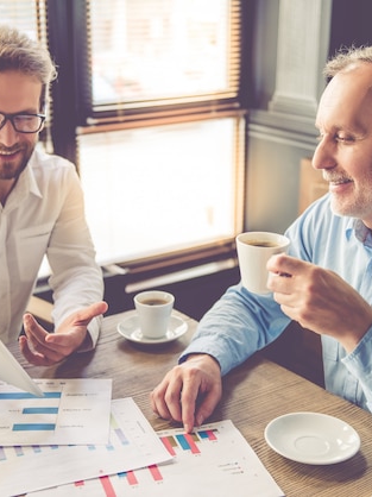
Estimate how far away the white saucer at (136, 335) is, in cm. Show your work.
Edge pixels: (116, 330), (187, 329)
True size ≈ 16.3 cm
Size in the image = √((187 − 116)² + (330 − 329)²) = 71 px
Focal length ≈ 730 px
Depth = focal length × true size / size in the image = 730 × 16.3 / 71 = 167.6 cm
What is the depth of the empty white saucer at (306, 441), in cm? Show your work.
Edge pixels: (264, 438), (360, 438)
True size ≈ 16.7 cm
Size in the image = 360 − 264 = 96 px
Depth = focal length × true size / size in the image = 730 × 16.7 / 96 = 127.0 cm
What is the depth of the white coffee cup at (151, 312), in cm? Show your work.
Edge pixels: (154, 290), (154, 339)
True size ≈ 10.9 cm
Size in the image = 339 − 290 = 49 px
Depth = focal length × true size / size in the image = 730 × 10.9 / 49 = 162.4 cm
